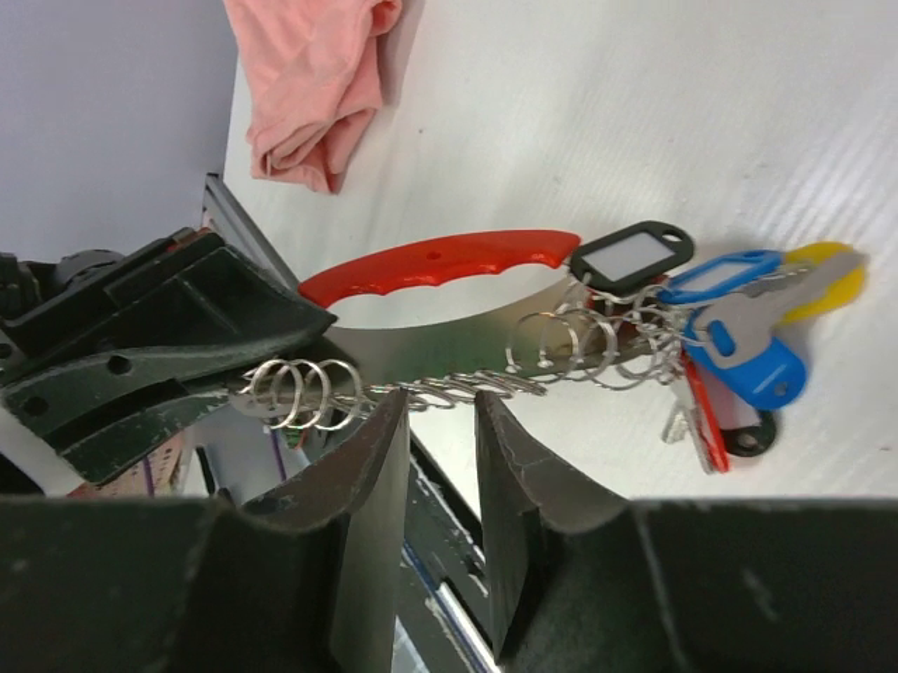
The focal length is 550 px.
Prompt: If you stood behind the camera looking the way it points, which hand would be on the side of the blue tag at (724, 274): right or left?
Response: Right.

Prompt: Scanning the gripper right-to-left across the camera view, does it line up with the blue tag at (724, 274) after or before crossing where it is now?
Response: Before.

